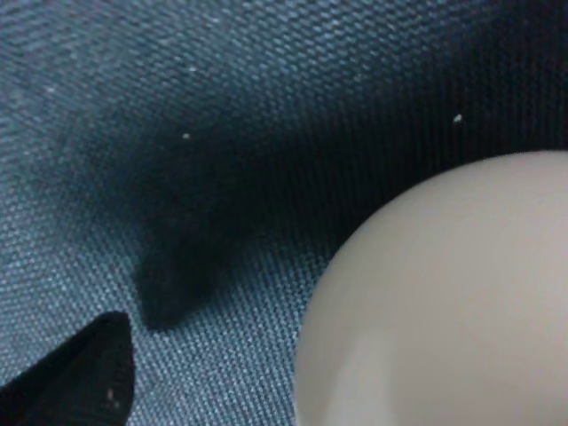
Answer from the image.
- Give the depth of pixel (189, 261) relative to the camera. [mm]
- Approximately 123 mm.
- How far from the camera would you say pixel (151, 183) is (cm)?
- Estimated at 11.3 cm.
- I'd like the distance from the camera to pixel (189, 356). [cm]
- Approximately 13.8 cm.
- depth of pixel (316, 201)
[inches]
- It's 4.5 in away.
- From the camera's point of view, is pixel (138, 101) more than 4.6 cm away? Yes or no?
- Yes.
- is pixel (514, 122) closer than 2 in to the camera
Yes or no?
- No.
